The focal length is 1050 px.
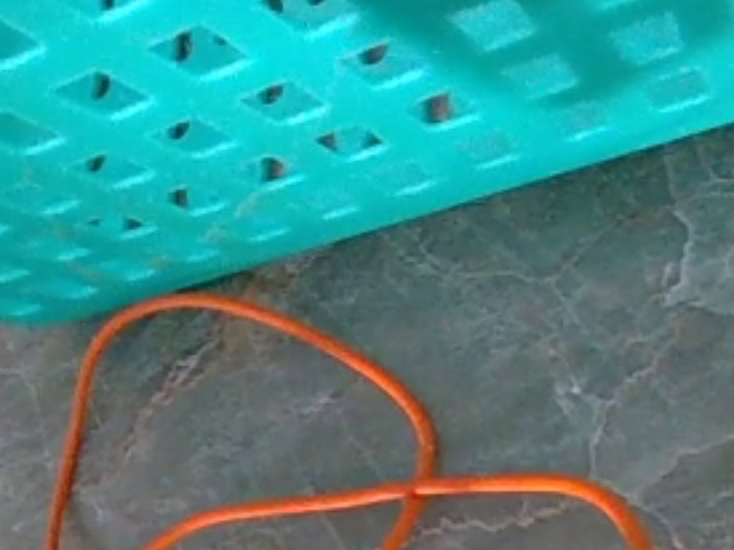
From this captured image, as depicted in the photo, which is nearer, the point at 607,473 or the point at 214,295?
the point at 607,473

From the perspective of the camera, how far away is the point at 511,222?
0.140m

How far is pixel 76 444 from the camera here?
0.528 ft

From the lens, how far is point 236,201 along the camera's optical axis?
0.401 ft

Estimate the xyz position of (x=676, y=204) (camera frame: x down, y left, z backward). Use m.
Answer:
(-0.008, -0.038, -0.130)

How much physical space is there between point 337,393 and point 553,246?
35 millimetres

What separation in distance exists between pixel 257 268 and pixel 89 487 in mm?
42

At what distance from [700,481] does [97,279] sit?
83 mm

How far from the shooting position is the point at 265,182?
0.118 m

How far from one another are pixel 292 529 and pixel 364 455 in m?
0.014

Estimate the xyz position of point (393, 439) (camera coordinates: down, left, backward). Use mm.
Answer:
(21, -3, -135)

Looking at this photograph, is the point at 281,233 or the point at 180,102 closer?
the point at 180,102

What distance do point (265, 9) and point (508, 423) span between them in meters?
0.065

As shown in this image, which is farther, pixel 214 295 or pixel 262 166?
pixel 214 295

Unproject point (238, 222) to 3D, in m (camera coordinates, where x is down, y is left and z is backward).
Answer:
(-0.006, 0.016, -0.130)

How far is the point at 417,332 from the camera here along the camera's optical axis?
140 mm

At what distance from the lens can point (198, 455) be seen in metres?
0.149

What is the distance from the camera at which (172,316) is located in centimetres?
16.2

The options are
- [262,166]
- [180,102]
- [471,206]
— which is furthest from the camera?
[471,206]

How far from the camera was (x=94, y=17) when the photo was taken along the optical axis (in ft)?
0.260

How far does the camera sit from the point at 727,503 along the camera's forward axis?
0.367ft

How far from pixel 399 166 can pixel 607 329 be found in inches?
1.28

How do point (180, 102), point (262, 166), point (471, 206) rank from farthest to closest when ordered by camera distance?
point (471, 206) > point (262, 166) > point (180, 102)
